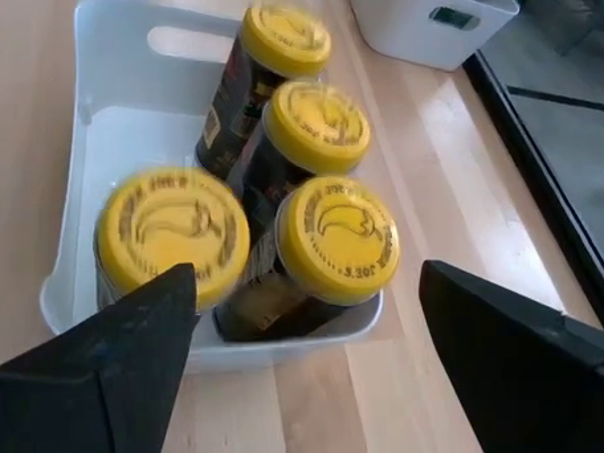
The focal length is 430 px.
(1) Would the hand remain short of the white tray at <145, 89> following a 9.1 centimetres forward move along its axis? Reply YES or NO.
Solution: YES
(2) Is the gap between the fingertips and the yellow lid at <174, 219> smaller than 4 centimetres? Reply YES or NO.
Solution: NO
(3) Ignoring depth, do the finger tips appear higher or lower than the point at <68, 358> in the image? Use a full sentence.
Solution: The finger tips are higher in the image.
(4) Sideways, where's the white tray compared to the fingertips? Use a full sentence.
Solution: To be in line with the white tray, the fingertips should slide 9.1 centimetres to the left.
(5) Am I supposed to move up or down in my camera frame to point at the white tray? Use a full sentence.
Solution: To face the white tray head-on, the arm should shift in its camera frame up.
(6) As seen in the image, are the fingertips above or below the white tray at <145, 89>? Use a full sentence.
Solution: The fingertips appear below the white tray at <145, 89> in the image.
